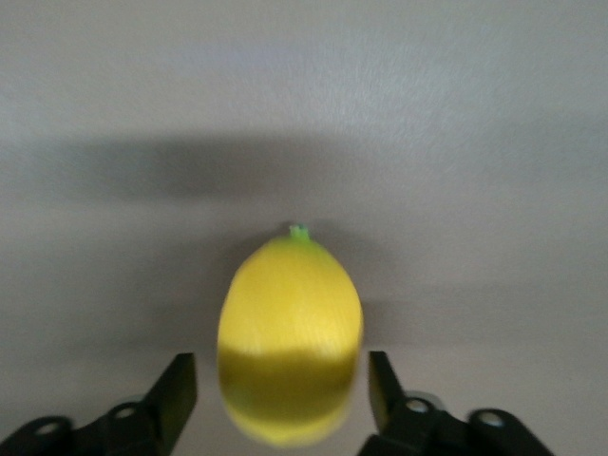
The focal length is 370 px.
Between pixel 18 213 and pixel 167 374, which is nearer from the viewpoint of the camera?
pixel 167 374

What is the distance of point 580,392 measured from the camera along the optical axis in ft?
0.710

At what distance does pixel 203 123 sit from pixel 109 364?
14.5 centimetres

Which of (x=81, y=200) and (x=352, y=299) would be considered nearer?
(x=352, y=299)

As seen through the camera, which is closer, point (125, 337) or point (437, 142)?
point (437, 142)

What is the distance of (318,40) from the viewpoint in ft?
0.561

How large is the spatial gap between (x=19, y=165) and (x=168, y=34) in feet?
0.326

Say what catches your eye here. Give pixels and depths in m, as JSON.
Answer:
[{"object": "small oval yellow lemon", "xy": [290, 336], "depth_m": 0.141}]

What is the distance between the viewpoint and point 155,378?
0.210 m

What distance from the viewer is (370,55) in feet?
0.567

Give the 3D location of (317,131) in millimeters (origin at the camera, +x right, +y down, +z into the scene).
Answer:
(6, -48, 180)

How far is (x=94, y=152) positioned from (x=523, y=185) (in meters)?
0.218

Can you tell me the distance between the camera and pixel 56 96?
0.175 metres

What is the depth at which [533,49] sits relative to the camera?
17.3 centimetres

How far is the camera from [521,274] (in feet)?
0.652

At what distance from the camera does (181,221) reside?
190 millimetres

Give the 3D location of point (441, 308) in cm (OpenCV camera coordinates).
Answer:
(7.5, 4.4, 20.3)

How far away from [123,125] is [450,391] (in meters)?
0.231
